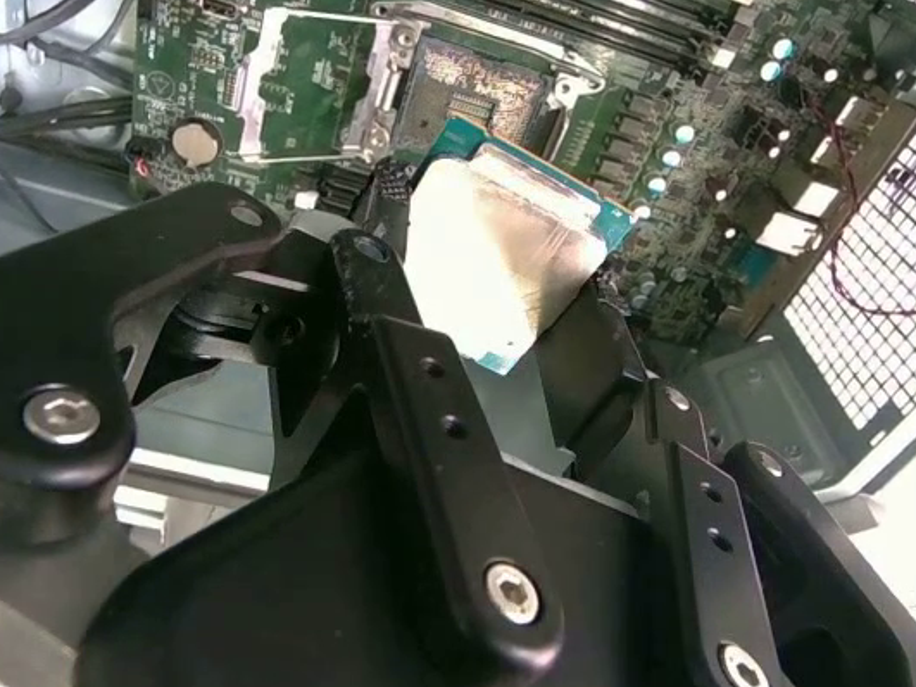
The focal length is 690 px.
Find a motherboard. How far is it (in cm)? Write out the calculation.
Location: (661, 38)
Edge pixels: (135, 114), (884, 114)
Apparent span = 884 - 135 = 749 px
Actual span ~ 32.1 cm
Distance = focal length * actual span / apparent span = 690 * 32.1 / 749 = 29.6 cm
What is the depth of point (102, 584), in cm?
6.0
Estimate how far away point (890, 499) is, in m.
0.240
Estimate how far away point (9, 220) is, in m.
0.294
